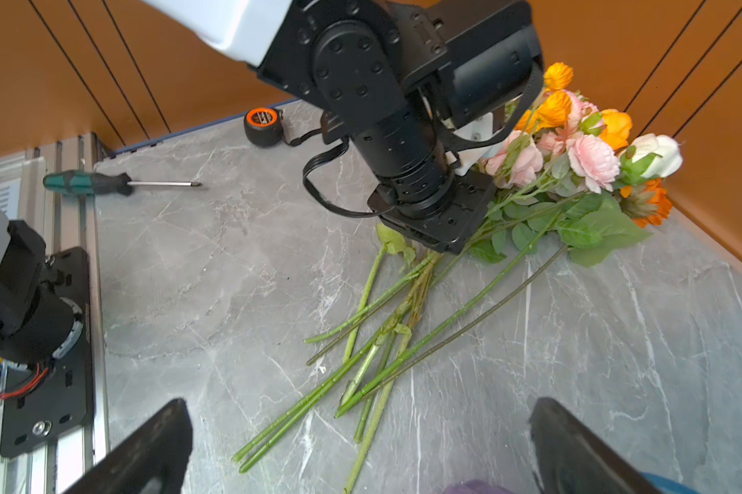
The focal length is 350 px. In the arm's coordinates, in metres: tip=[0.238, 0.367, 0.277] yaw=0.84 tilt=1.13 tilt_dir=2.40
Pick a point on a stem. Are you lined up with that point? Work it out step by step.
Stem: at (349, 346)
Where the gripper would land if it went straight down: (352, 474)
Offset right in the image: about -0.003 m
Offset up in the image: about 0.102 m
Image right, in the arm's axes = (cos(yaw), sin(yaw)) = (cos(0.84), sin(0.84)) = (0.667, 0.745)
Image up, in the arm's axes = (-sin(yaw), cos(yaw)) = (-0.745, 0.667)
Move = offset right * image right + offset up * image up = -0.003 * (0.667, 0.745) + 0.102 * (-0.745, 0.667) = (-0.078, 0.066) m
Goal = tip + move = (0.238, 0.367) + (-0.078, 0.066) = (0.160, 0.433) m
Length of the move = sqrt((-0.078)^2 + 0.066^2) = 0.102 m
Lined up (within 0.02 m)? 0.102 >= 0.02, so no
